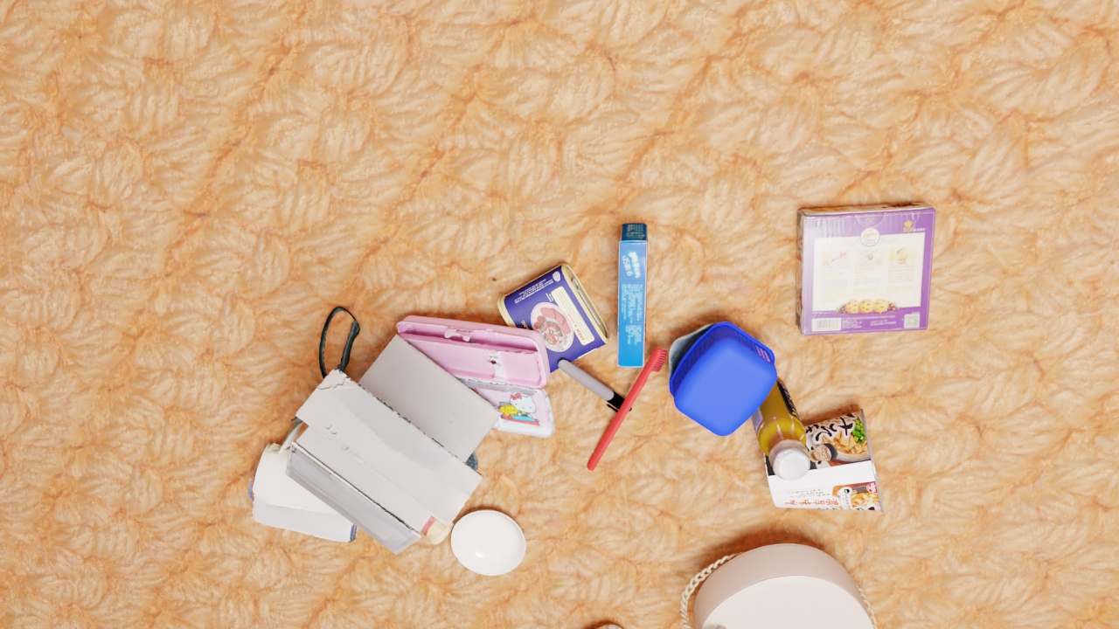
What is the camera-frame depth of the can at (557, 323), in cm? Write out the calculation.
Opposite edges: (530, 280), (576, 360)
Physical span parallel to the image plane ~ 11.2 cm
Span in the image = sqrt((576 - 530)**2 + (360 - 280)**2) = 92 px
Focal length ~ 800 px
Depth = focal length * physical span / span in the image = 800 * 11.2 / 92 = 97.4 cm
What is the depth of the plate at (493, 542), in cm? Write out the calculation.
Opposite edges: (450, 542), (526, 542)
Physical span parallel to the image plane ~ 10.6 cm
Span in the image = 526 - 450 = 76 px
Depth = focal length * physical span / span in the image = 800 * 10.6 / 76 = 111.6 cm
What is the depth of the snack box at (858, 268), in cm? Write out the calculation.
Opposite edges: (798, 268), (931, 268)
Physical span parallel to the image plane ~ 15.3 cm
Span in the image = 931 - 798 = 133 px
Depth = focal length * physical span / span in the image = 800 * 15.3 / 133 = 92.0 cm
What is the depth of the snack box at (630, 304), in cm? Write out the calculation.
Opposite edges: (633, 223), (630, 367)
Physical span parallel to the image plane ~ 16.9 cm
Span in the image = sqrt((633 - 630)**2 + (367 - 223)**2) = 144 px
Depth = focal length * physical span / span in the image = 800 * 16.9 / 144 = 93.9 cm
